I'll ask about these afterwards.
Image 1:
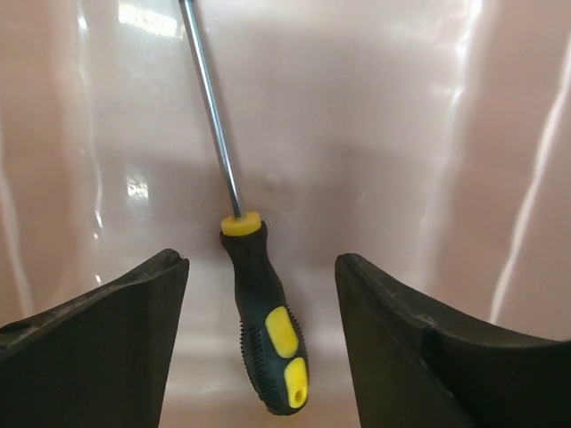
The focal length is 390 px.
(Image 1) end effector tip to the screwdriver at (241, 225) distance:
2.0 centimetres
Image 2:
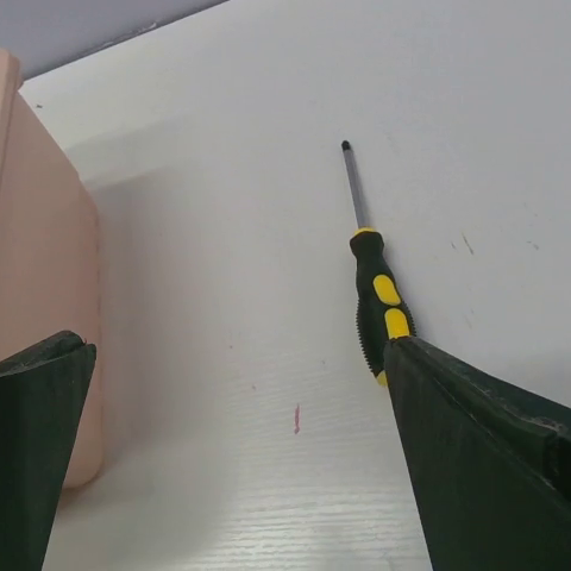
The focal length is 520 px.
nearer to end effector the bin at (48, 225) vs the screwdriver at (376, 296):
the screwdriver
